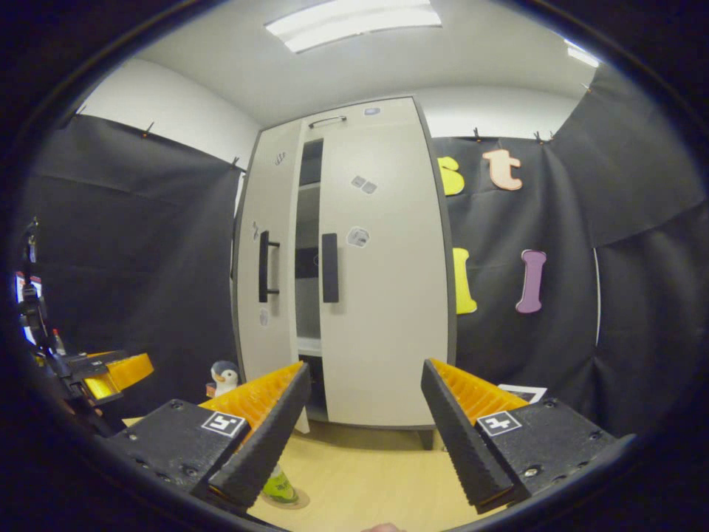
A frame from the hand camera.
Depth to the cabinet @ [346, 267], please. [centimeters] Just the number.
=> 45.2
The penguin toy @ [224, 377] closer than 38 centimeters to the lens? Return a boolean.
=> False
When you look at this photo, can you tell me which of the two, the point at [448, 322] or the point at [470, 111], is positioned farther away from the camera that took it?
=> point at [470, 111]
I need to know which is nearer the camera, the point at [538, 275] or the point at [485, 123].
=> point at [538, 275]
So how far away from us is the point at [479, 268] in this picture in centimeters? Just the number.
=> 82.8
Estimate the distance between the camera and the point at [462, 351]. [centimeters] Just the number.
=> 83.1
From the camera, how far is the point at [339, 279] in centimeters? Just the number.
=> 45.2
